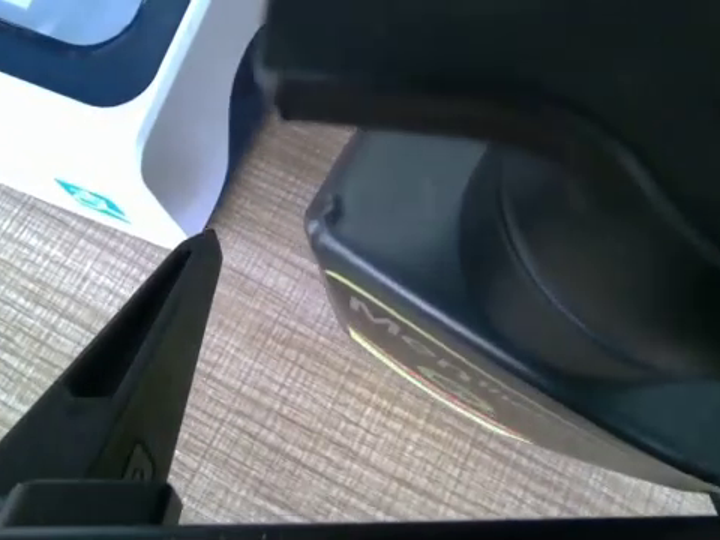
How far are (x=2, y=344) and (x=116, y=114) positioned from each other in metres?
0.090

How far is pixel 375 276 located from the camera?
6.4cm

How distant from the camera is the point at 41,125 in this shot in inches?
4.64

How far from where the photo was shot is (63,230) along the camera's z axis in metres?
0.162

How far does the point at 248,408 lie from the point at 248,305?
0.106 ft

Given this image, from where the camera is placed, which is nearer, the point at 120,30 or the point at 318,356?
the point at 120,30

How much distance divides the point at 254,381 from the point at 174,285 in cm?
6.0

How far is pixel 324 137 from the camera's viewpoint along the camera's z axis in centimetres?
17.4

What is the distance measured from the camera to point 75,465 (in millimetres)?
66

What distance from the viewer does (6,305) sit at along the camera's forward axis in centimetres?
15.5

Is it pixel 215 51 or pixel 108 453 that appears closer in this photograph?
pixel 108 453

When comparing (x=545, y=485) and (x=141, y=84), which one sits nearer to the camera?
(x=141, y=84)

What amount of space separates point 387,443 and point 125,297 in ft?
0.311

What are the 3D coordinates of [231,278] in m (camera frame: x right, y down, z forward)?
(-0.042, 0.003, 0.160)

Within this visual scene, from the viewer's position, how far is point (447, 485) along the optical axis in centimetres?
14.7

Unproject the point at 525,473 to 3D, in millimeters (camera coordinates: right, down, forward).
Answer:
(51, 63, 148)

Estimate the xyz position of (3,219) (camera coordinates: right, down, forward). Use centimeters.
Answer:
(-11.7, -1.7, 16.2)

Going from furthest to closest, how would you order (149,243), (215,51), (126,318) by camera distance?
(149,243)
(215,51)
(126,318)

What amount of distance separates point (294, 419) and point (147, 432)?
0.072m

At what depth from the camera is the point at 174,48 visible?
0.113m

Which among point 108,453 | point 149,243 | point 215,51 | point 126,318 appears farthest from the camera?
point 149,243

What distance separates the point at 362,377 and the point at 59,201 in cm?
10.9

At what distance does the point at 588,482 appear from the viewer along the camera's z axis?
148mm
